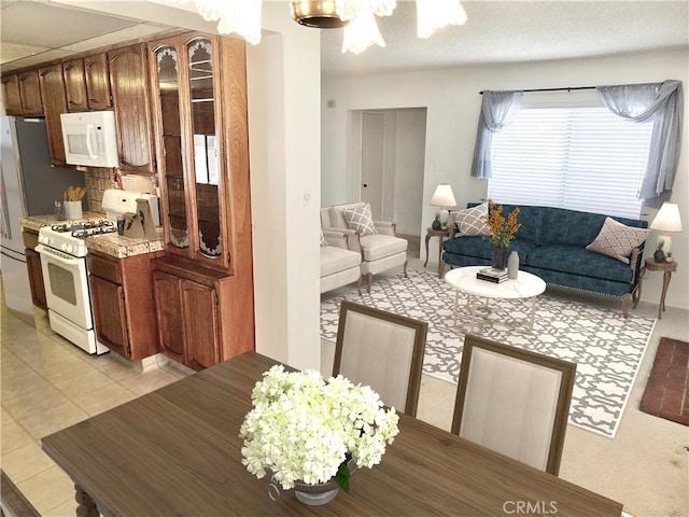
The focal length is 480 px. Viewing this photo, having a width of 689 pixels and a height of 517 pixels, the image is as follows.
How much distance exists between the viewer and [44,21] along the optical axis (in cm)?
288

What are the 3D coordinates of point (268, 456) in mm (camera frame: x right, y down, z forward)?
(-173, 450, 1104)

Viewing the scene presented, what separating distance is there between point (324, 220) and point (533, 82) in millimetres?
2925

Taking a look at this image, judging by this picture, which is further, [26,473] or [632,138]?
[632,138]

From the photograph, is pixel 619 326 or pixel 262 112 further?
pixel 619 326

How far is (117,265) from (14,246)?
1.53 meters

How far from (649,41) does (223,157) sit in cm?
391

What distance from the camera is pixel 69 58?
4.07 metres

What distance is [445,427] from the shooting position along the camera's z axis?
9.65 ft

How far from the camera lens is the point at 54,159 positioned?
4531 millimetres

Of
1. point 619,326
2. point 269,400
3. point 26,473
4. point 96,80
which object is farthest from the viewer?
point 619,326

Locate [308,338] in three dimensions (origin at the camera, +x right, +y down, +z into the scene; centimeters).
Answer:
(-24, 54, 328)

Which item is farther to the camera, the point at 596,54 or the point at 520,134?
the point at 520,134

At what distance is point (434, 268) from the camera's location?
655 cm

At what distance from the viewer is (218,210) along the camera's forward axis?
312 centimetres

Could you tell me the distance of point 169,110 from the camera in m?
3.28

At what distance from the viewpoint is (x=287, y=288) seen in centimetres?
306

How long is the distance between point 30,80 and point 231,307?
3.32 meters

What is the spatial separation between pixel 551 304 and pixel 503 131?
2261 millimetres

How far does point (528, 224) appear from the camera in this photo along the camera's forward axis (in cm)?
573

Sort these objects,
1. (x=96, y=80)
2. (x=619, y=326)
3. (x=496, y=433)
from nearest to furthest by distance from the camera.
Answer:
(x=496, y=433) → (x=96, y=80) → (x=619, y=326)

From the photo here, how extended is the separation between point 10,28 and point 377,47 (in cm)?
306

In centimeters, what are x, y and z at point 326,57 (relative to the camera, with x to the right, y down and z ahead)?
(-20, -230, 555)
